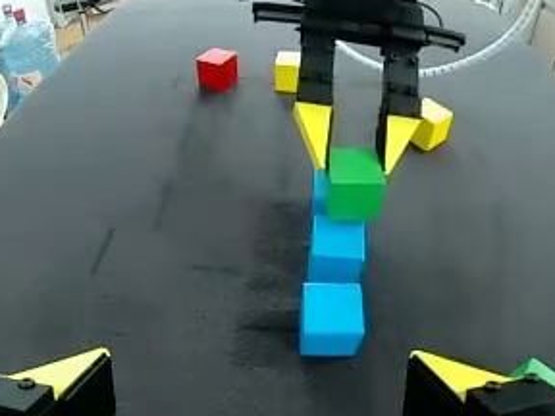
<question>dist the green cube at column 357, row 176 to the red cube at column 214, row 64?</question>
<answer>Straight line: 221 millimetres.</answer>
<question>How far is the yellow cube at column 434, row 118 to the blue cube at column 330, row 316?</question>
<answer>roughly 205 millimetres</answer>
<question>What's the minimum gripper opening that fits around the green cube at column 357, row 176?</question>
<answer>31 millimetres, roughly.</answer>
<question>What width must the gripper clear to close on the blue cube at column 330, row 316?</question>
<answer>The blue cube at column 330, row 316: about 31 millimetres.</answer>
<question>the yellow cube at column 434, row 118 or the red cube at column 214, row 64 nearer to camera</question>
<answer>The yellow cube is nearer.</answer>
